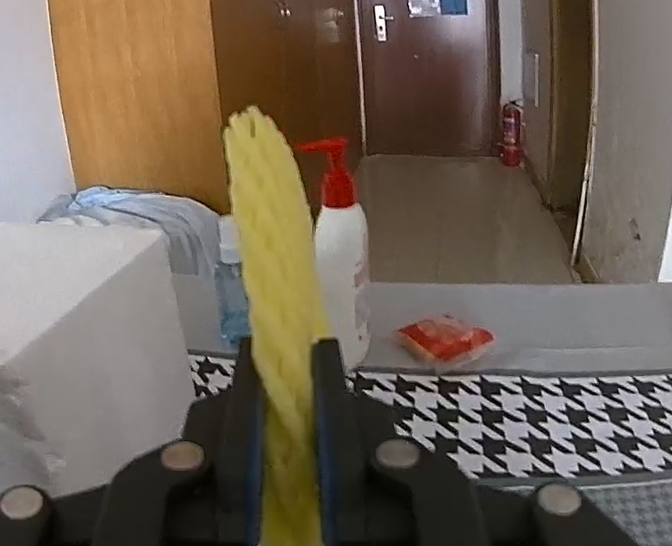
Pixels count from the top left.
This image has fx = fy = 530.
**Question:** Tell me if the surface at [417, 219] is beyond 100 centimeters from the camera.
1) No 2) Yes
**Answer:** 2

